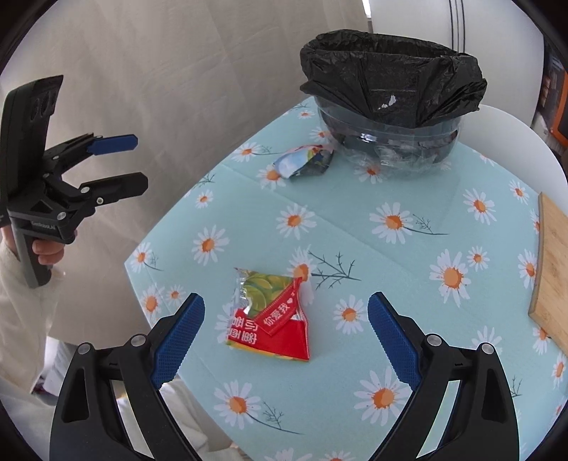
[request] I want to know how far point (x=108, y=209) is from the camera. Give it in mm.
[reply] 442 mm
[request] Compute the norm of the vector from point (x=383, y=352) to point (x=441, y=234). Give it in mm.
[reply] 163 mm
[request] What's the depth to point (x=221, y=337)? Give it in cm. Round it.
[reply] 24 cm
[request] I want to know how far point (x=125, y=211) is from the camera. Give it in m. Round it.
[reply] 0.49 m
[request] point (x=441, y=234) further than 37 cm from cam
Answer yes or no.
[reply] no
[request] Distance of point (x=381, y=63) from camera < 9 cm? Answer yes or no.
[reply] no
